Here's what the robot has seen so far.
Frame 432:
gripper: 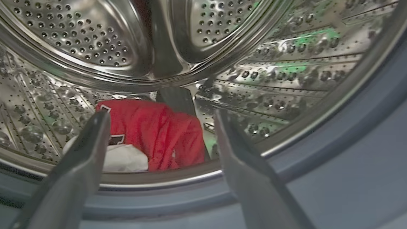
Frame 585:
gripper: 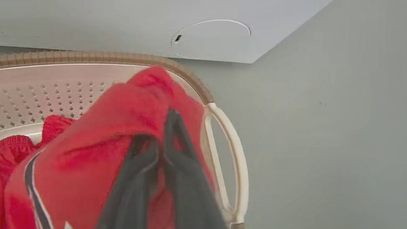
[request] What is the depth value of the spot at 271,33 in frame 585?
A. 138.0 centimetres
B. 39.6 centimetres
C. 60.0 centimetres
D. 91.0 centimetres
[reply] B
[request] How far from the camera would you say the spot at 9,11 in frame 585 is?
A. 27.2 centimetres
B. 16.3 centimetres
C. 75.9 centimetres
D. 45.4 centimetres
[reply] A
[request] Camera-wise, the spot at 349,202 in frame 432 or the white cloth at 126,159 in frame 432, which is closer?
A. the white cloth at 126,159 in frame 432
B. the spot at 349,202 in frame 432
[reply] B
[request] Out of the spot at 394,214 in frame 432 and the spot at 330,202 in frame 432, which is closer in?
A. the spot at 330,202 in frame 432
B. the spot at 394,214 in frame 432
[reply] B
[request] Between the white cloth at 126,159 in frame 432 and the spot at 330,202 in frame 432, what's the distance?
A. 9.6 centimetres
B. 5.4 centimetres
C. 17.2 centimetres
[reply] C
